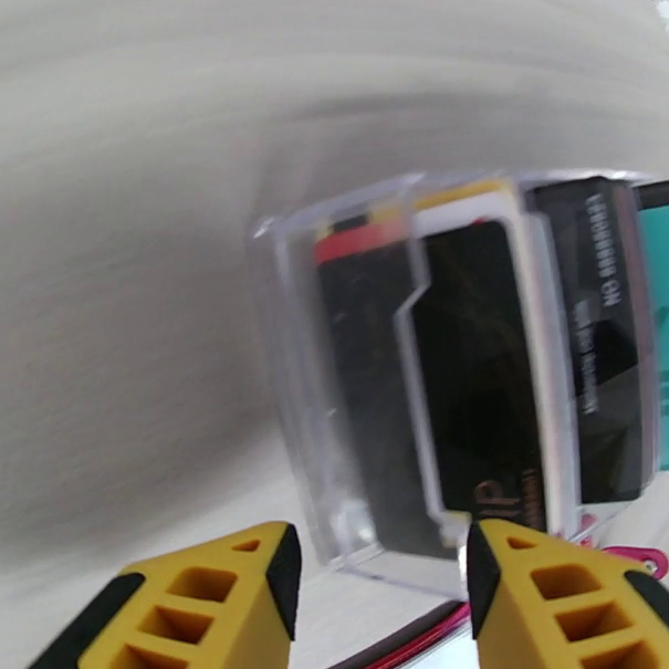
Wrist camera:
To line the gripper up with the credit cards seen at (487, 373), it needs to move 2.4 cm right.
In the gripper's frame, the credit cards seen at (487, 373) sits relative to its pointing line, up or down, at 3.0 cm up.
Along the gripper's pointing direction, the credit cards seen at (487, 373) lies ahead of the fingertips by 2.6 cm.
